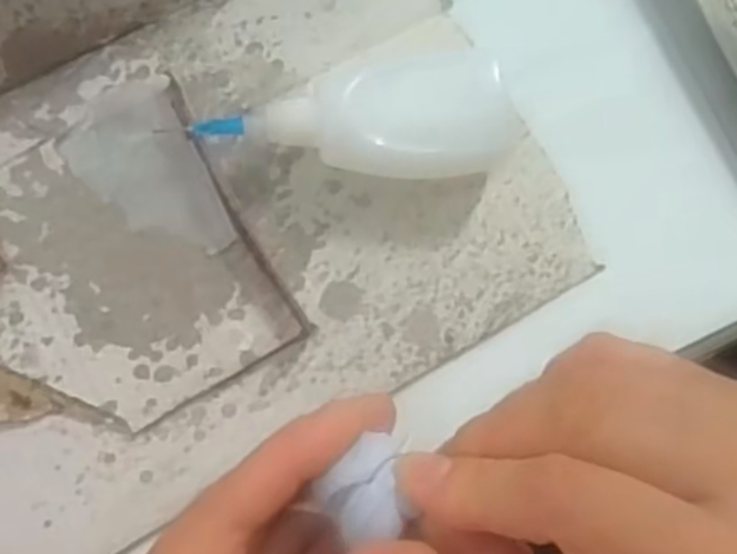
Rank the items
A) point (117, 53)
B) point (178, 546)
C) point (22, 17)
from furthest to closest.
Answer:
point (117, 53) → point (22, 17) → point (178, 546)

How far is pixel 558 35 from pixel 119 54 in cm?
17.3

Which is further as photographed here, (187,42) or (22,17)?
(187,42)

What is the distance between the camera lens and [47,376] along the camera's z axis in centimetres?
28.9

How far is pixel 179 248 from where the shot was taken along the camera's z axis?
29.9 centimetres

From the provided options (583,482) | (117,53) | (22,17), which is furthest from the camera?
(117,53)

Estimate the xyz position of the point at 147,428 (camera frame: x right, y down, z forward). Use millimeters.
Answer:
(-72, 49, 293)

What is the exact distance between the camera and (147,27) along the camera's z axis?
0.31 metres

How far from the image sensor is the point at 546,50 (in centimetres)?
35.4

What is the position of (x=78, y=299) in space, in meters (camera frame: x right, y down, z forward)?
(-0.097, 0.007, 0.293)

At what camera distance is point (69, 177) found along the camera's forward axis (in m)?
0.30

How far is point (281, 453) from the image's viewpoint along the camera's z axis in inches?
8.65

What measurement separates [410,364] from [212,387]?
0.221 feet

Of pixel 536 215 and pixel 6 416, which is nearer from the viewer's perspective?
pixel 6 416

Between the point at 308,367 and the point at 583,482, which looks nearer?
the point at 583,482

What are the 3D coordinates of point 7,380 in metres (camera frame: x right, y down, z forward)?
(-0.118, 0.033, 0.288)

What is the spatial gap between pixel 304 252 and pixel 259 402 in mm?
53

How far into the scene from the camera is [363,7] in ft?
1.04

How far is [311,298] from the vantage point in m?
0.31

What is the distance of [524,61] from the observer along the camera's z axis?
1.173 feet

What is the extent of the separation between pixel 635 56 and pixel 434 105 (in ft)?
0.33

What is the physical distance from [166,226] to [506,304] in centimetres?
12.1

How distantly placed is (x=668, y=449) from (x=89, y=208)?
199 millimetres
